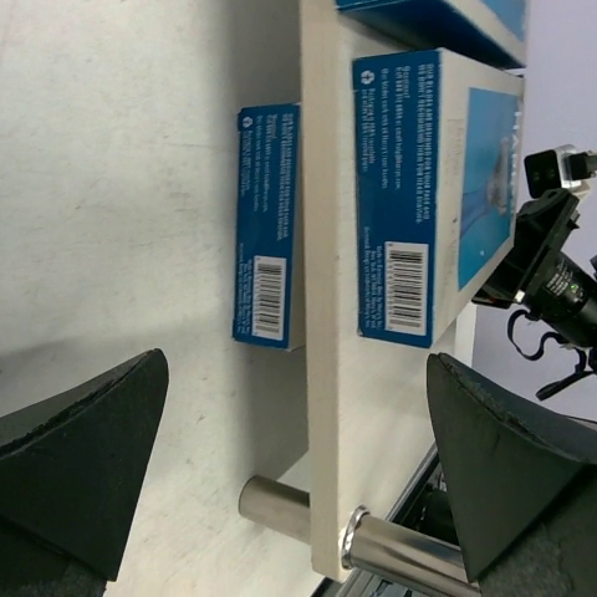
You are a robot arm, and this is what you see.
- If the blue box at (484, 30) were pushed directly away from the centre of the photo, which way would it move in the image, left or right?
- Right.
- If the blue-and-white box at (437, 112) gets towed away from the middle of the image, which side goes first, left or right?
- Right.
